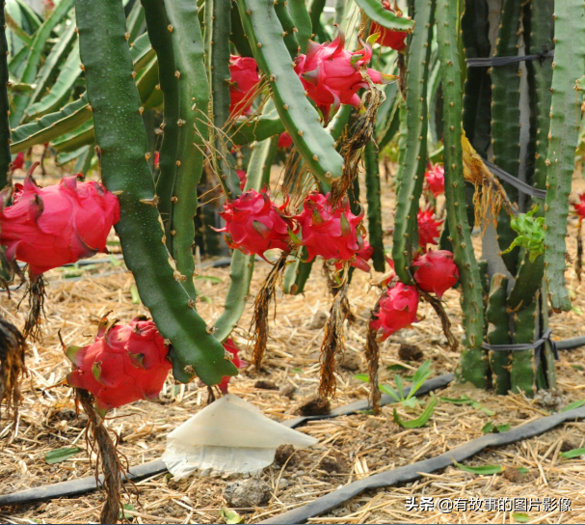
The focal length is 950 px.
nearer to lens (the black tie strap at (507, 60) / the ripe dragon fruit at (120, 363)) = ripe dragon fruit
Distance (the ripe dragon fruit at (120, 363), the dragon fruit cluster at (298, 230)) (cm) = 26.0
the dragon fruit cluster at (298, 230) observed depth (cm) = 112.4
